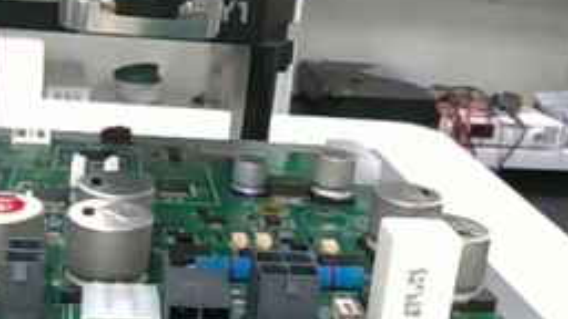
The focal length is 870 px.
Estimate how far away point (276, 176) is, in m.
0.268
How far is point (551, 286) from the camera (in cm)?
58.1
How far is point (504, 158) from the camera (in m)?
2.685
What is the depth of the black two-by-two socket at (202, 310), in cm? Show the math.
Actual size ≈ 1.3 cm
Endpoints: (163, 310), (231, 310)
Apparent size = 231 − 163 = 68 px
Depth = focal length × actual size ÷ apparent size = 870 × 1.3 ÷ 68 = 16.6 cm
